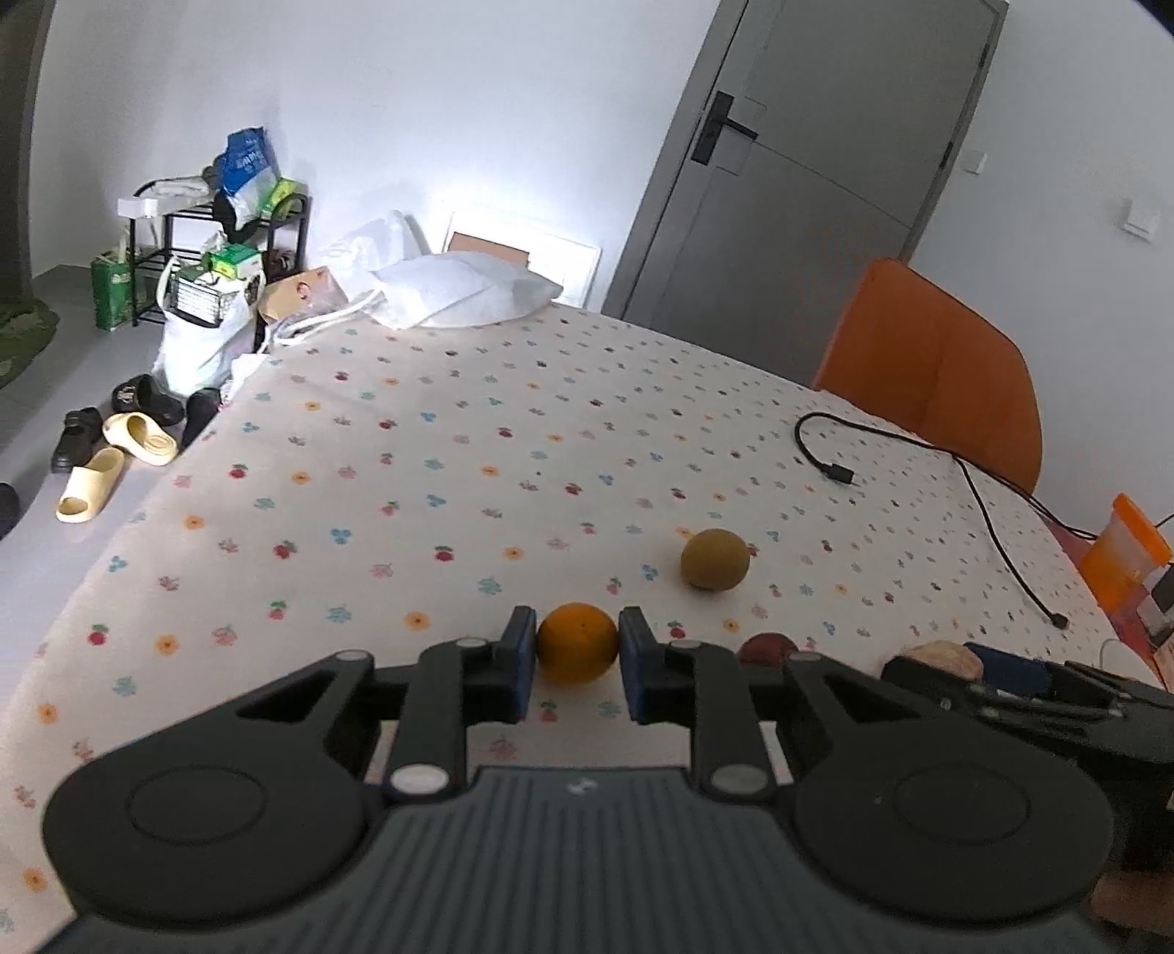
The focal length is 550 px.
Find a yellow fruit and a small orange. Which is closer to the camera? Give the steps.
Yellow fruit: at (715, 561), depth ≈ 21.2 cm
Small orange: at (577, 637), depth ≈ 13.4 cm
Compare the depths: 13.4 < 21.2
Closer to the camera: small orange
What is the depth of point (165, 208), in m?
1.148
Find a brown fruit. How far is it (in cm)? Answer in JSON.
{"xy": [768, 650], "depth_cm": 18.0}
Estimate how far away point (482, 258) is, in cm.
35.3
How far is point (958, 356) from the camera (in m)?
0.686
